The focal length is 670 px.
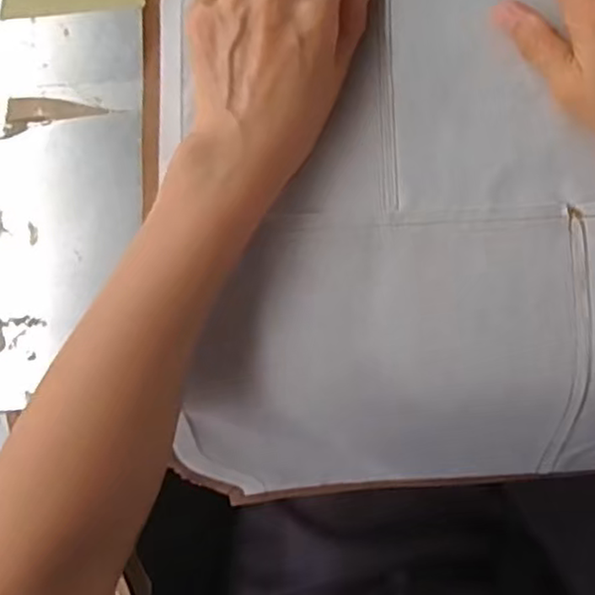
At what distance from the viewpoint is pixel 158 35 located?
0.382 metres

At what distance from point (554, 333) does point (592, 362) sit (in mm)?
25

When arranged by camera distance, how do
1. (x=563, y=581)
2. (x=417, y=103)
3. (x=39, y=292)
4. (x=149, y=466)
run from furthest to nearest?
1. (x=563, y=581)
2. (x=39, y=292)
3. (x=417, y=103)
4. (x=149, y=466)

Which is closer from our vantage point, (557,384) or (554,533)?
(557,384)

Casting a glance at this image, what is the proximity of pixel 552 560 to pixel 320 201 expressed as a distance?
0.340 m

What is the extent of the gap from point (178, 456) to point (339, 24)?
0.846 feet

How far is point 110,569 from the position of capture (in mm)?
301

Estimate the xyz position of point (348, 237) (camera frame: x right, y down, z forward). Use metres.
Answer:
(0.028, -0.032, 0.357)

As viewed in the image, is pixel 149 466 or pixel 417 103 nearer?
pixel 149 466

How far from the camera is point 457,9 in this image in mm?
354

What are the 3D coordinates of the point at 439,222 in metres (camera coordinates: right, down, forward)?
(0.075, -0.039, 0.349)

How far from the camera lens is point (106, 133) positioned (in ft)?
1.274

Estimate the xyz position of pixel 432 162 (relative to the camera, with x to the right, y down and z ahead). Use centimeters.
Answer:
(7.2, -7.1, 34.9)

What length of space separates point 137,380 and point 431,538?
314 mm

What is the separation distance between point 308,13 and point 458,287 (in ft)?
0.511

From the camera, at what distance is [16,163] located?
39.0cm

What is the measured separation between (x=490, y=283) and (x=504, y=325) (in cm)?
2.3

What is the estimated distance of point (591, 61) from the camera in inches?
12.63

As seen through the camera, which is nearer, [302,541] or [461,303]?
[461,303]

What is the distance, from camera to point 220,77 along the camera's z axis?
0.333 metres

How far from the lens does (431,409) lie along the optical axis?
0.364 m

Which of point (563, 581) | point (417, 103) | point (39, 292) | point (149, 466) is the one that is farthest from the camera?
point (563, 581)

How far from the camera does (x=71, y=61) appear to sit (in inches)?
15.53
